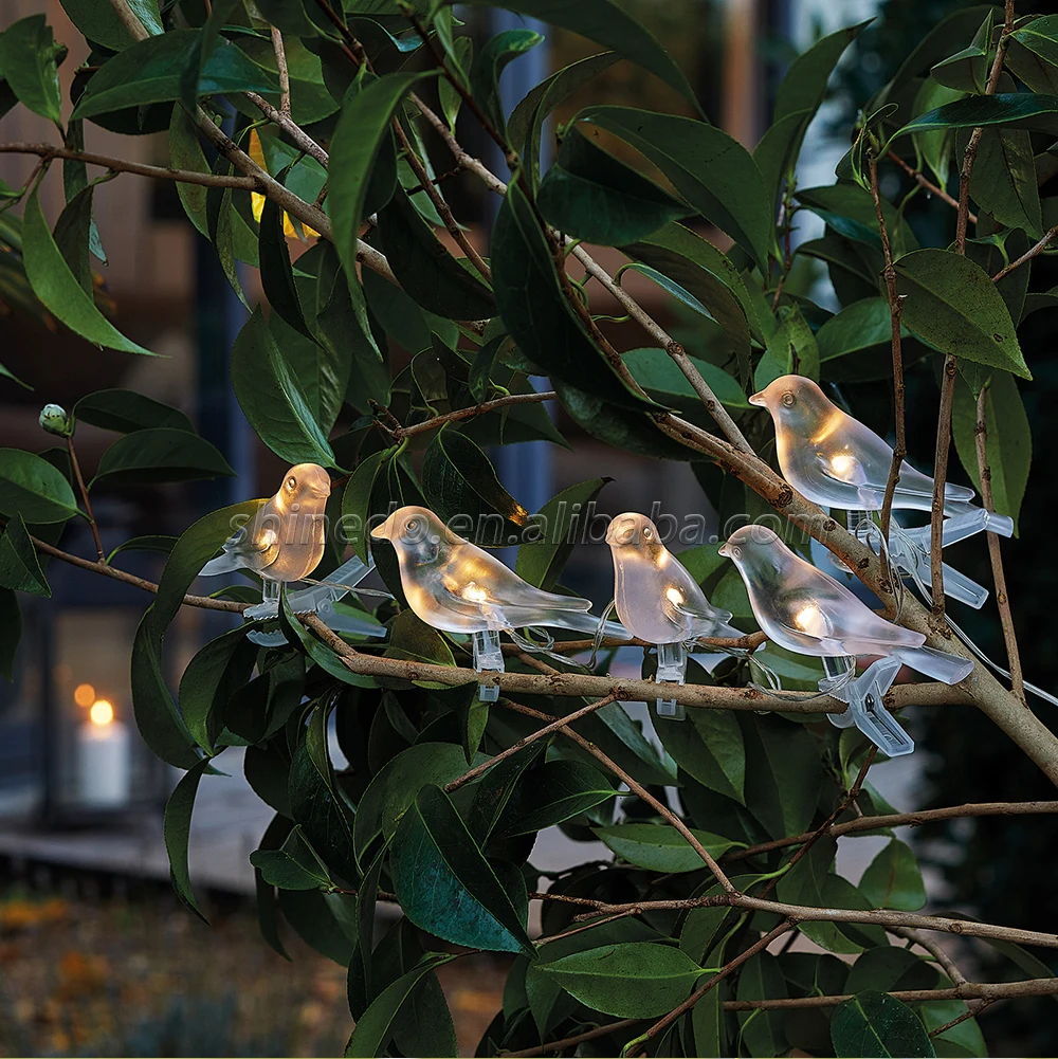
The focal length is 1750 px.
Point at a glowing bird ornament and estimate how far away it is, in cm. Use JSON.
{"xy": [864, 478], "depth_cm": 62.2}
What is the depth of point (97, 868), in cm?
248.5
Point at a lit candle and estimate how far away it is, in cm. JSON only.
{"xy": [103, 759], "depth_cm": 252.6}
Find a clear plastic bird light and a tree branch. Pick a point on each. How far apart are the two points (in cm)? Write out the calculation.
Clear plastic bird light: pixel (472, 590), depth ≈ 62.5 cm
Tree branch: pixel (896, 350), depth ≈ 58.2 cm
Difference in the image plane ≈ 16.3 cm
Depth difference = 62.5 − 58.2 = 4.3 cm
Straight-line distance = √(difference in the image plane² + depth difference²) = √(16.3² + 4.3²) = 16.9 cm
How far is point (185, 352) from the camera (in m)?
2.39
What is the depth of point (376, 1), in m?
0.67
